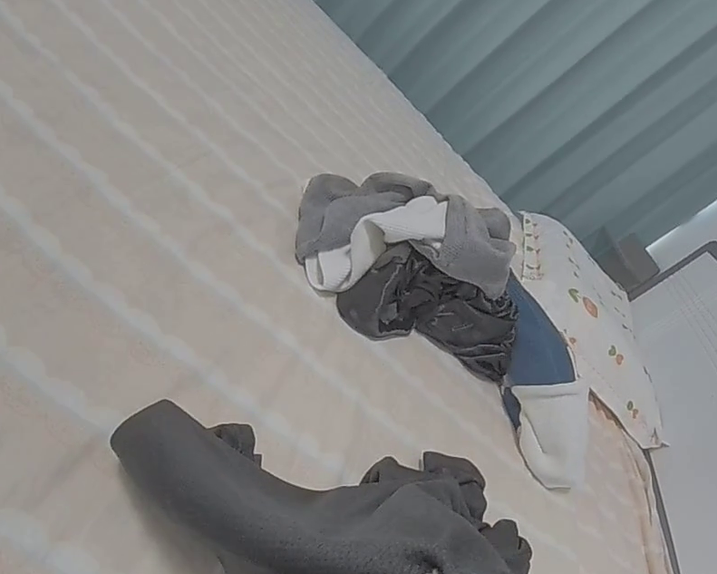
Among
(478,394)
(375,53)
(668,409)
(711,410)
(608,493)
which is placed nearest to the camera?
(478,394)

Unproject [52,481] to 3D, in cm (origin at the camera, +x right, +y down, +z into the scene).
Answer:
(-15.9, 9.2, 21.0)

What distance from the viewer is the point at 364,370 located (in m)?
0.435

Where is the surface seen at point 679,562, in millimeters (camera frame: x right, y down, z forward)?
(523, 455, 580)

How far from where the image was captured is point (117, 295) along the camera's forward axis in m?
0.308

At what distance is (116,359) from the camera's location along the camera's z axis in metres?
0.279

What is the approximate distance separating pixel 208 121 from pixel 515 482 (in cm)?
53.2

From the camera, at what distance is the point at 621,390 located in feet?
2.735

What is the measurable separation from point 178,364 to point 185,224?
0.137 meters

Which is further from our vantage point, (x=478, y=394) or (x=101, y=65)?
(x=478, y=394)

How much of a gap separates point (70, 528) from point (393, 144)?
87.1cm

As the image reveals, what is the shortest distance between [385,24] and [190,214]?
4.784 feet

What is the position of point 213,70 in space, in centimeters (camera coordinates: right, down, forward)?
(-19.4, -28.2, 59.5)

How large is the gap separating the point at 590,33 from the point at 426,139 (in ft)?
2.517

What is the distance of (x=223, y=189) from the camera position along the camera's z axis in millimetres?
459

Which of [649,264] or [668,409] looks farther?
[649,264]

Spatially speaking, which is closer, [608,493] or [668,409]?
[608,493]

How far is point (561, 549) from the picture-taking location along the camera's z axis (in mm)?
459

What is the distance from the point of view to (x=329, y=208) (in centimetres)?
48.6

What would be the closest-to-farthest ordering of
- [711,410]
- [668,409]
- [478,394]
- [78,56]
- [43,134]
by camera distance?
[43,134] → [78,56] → [478,394] → [711,410] → [668,409]

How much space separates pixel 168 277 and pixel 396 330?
0.801 feet

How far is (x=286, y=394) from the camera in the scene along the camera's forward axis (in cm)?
35.4

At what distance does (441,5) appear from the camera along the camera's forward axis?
1.482 metres
